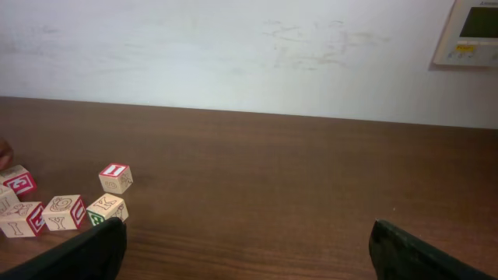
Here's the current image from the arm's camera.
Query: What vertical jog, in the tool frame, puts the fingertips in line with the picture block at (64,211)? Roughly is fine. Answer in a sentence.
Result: Go 123 millimeters down.
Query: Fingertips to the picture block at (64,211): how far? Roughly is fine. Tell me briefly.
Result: 287 millimeters away.
